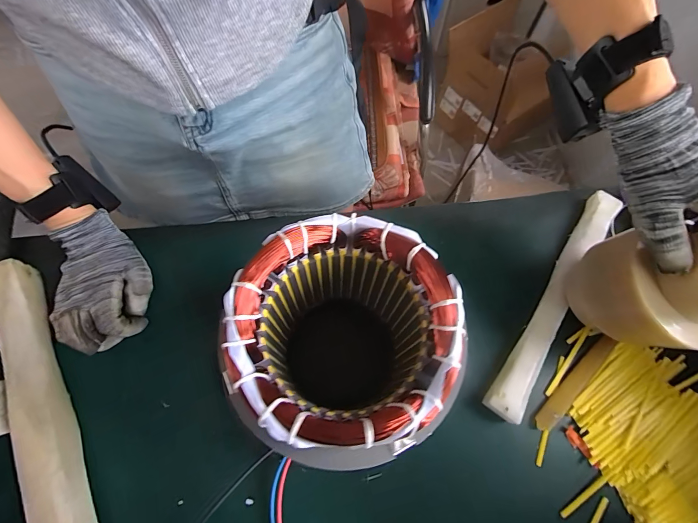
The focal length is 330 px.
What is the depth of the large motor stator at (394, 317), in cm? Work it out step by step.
Edges: (341, 215), (341, 471)
Real size ≈ 20.5 cm
Size in the image = 471 - 215 = 256 px
Depth = focal length × real size / size in the image = 330 × 20.5 / 256 = 26.4 cm
